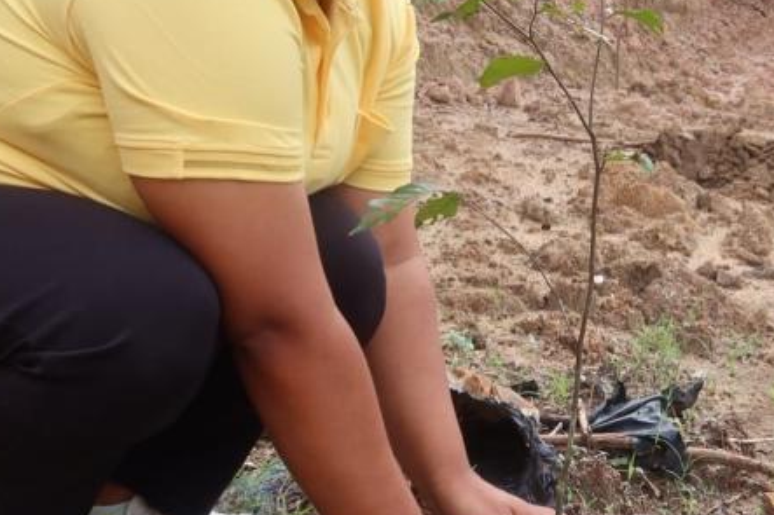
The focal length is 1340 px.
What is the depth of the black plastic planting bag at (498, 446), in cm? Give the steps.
Opposite edges: (452, 389), (553, 504)
Real size ≈ 24.0 cm
Apparent size = √((553 - 452)² + (504 - 389)²) = 153 px
Depth = focal length · real size / apparent size = 1340 · 24.0 / 153 = 210.2 cm
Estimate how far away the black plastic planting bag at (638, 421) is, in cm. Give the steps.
Opposite edges: (587, 432), (703, 379)
Real size ≈ 21.8 cm
Apparent size = √((703 - 587)² + (432 - 379)²) = 128 px
Depth = focal length · real size / apparent size = 1340 · 21.8 / 128 = 228.2 cm
